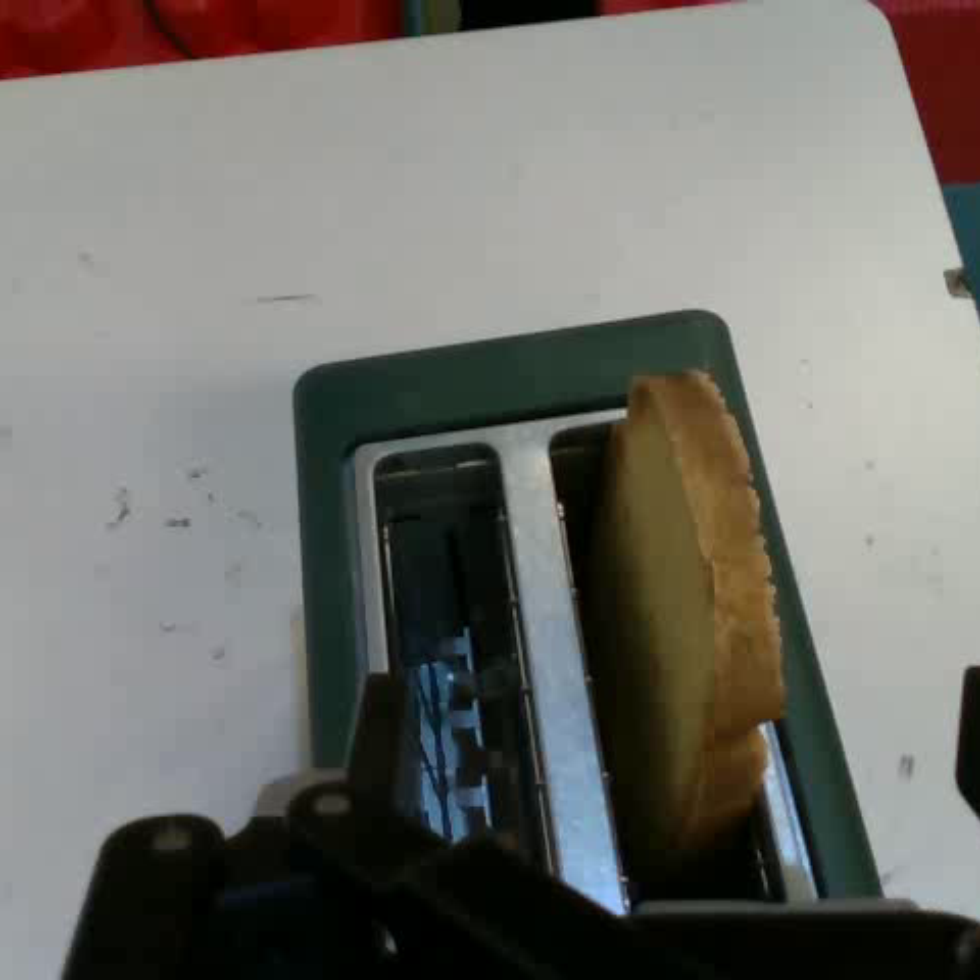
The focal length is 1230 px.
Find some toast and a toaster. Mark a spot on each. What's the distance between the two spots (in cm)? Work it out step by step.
Toast: pixel (689, 591), depth ≈ 26.6 cm
Toaster: pixel (476, 388), depth ≈ 34.0 cm
Difference across the image ≈ 6.7 cm
Depth difference = 34.0 - 26.6 = 7.4 cm
Distance = √(difference across the image² + depth difference²) = √(6.7² + 7.4²) = 10.0 cm
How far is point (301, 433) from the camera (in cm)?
34.3
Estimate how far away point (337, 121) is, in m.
0.63
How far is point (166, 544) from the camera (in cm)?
51.2
